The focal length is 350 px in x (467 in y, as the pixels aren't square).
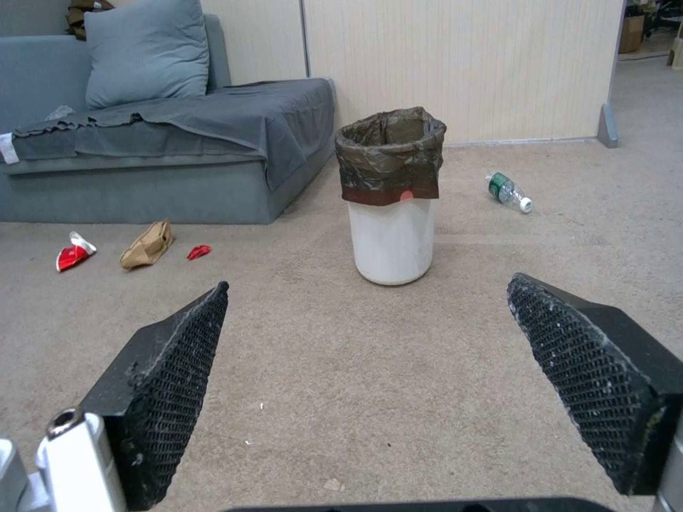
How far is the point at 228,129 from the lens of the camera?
3.339 ft

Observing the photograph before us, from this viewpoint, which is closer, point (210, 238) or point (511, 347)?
point (511, 347)

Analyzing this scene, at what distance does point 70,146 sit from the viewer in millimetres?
1177

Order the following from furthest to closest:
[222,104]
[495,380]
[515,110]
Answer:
1. [515,110]
2. [222,104]
3. [495,380]

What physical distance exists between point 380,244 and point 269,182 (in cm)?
43.6

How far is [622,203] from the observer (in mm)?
952

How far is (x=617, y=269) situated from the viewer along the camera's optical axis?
71.5 cm

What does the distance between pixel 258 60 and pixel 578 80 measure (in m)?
1.37

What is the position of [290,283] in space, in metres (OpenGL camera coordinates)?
(-0.116, -0.042, -0.818)

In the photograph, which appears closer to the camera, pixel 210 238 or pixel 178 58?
pixel 210 238

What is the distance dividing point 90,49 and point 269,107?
1.13m

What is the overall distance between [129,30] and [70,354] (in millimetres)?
1263

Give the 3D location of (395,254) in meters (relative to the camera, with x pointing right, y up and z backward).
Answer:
(0.119, 0.009, -0.744)

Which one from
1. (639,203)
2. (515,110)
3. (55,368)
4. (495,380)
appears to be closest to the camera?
(495,380)

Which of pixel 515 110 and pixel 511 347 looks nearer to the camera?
pixel 511 347

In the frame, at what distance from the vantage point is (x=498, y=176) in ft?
3.38

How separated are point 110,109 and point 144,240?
689 millimetres

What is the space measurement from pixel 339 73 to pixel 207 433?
1365 millimetres

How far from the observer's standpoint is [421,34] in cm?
143.4

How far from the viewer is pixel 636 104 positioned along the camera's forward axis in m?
1.75

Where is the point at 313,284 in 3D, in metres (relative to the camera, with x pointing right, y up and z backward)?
(-0.062, -0.042, -0.808)

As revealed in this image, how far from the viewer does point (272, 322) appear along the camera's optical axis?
71.6 centimetres

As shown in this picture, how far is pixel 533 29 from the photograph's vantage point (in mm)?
1324
